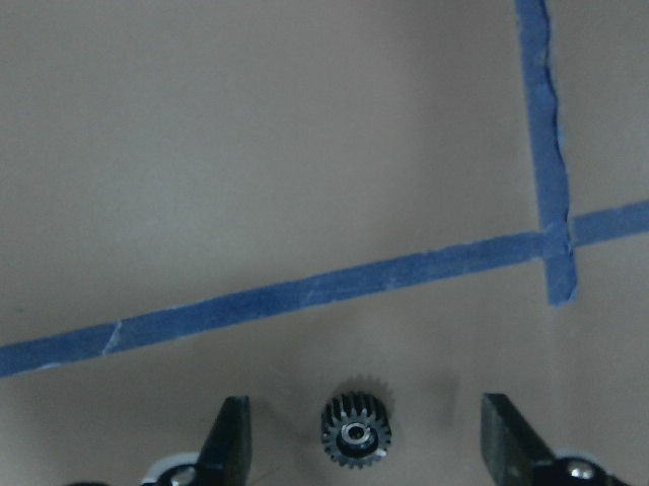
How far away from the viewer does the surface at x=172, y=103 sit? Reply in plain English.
Roughly 0.135 m.
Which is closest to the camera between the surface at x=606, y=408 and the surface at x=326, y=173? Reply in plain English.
The surface at x=326, y=173 is nearer.
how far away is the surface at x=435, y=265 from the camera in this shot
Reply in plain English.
The camera is 0.154 m from the surface at x=435, y=265.
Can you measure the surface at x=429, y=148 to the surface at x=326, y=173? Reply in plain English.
About 0.032 m, straight-line.
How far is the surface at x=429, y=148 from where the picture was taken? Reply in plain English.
It's roughly 0.143 m from the lens.
